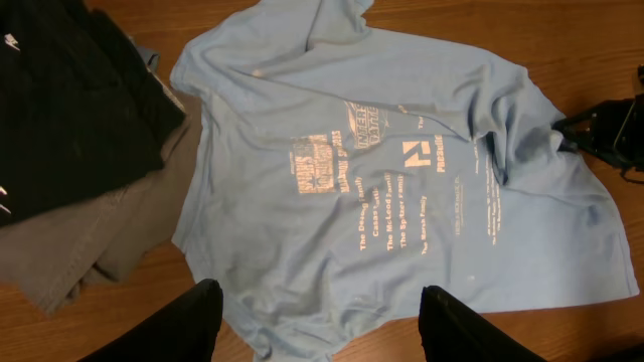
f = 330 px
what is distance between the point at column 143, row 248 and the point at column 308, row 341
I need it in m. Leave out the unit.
0.238
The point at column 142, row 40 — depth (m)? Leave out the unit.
0.402
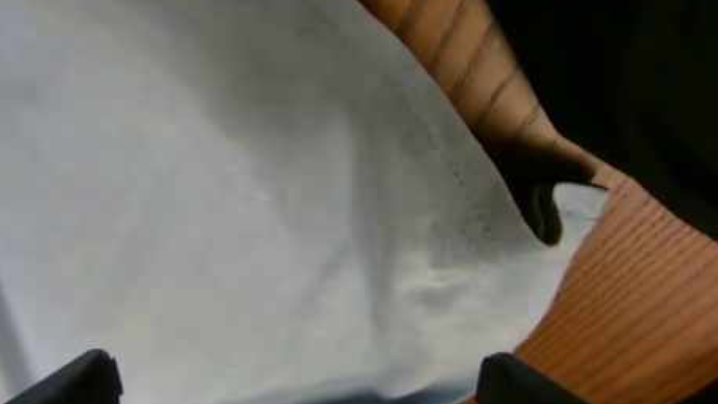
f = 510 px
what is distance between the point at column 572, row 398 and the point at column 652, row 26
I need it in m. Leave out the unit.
0.078
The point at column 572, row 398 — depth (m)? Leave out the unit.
0.077
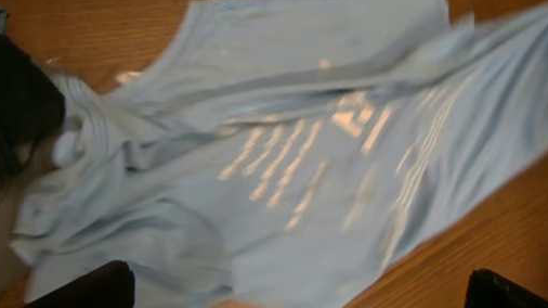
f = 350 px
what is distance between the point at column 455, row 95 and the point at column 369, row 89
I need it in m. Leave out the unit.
0.125
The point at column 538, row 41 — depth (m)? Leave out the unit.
0.451
